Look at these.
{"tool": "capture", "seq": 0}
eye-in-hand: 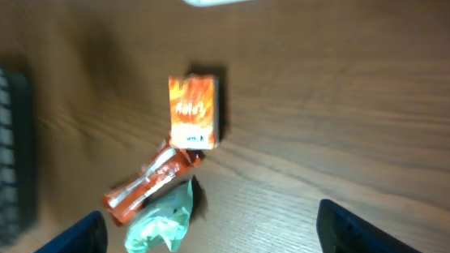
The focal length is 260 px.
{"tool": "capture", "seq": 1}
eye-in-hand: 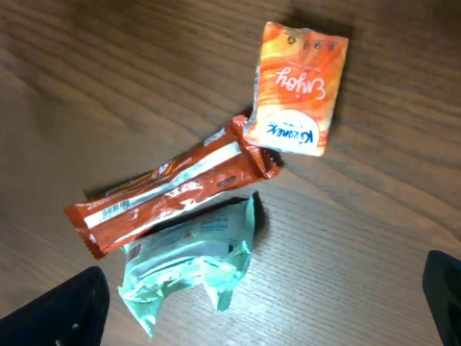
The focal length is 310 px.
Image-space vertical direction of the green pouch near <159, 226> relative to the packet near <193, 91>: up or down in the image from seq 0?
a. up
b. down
b. down

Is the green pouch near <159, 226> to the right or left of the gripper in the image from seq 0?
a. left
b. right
a. left

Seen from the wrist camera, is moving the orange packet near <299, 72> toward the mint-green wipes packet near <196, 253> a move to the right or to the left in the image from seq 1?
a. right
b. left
b. left

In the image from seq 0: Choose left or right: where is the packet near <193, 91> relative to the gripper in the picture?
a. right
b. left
b. left

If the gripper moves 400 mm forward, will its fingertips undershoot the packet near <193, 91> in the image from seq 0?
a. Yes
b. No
b. No

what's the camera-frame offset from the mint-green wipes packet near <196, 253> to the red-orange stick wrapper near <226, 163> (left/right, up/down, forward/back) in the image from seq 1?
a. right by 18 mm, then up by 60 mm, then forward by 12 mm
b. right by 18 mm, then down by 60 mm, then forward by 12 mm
a. right by 18 mm, then up by 60 mm, then forward by 12 mm

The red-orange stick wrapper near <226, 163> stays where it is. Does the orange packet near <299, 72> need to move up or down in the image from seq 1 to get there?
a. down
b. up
a. down

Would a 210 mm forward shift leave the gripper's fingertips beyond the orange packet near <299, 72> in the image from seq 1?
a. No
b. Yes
b. Yes

